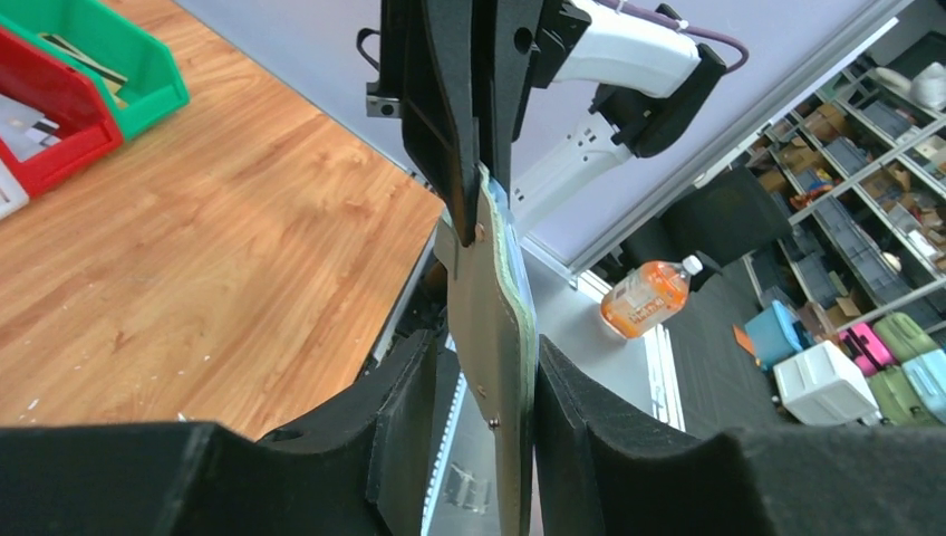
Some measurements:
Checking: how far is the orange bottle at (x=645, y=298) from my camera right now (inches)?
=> Its depth is about 34.9 inches.
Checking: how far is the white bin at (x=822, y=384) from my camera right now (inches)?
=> Its depth is about 120.4 inches.
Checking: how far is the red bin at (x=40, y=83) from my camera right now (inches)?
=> Its depth is about 18.5 inches.
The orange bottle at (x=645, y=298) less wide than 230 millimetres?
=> Yes
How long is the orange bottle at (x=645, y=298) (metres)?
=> I'd guess 0.205 metres.
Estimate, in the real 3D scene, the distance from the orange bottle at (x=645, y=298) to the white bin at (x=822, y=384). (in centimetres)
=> They're about 295.5 centimetres apart.
